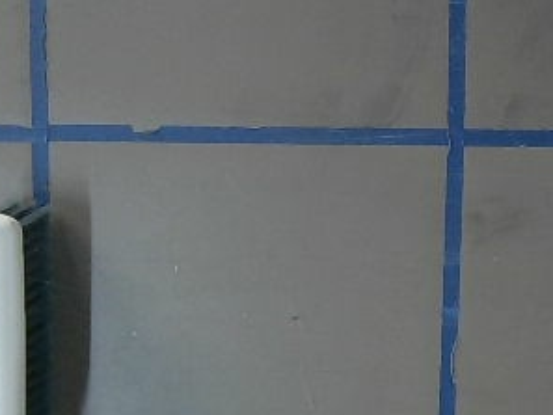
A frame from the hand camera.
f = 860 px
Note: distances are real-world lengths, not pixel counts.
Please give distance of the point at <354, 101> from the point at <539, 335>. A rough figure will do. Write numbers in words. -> Eighteen centimetres.
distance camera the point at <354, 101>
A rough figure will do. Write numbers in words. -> Fifty centimetres.
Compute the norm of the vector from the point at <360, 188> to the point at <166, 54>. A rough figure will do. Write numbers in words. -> Fourteen centimetres.
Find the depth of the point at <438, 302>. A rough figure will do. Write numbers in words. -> Fifty-one centimetres.
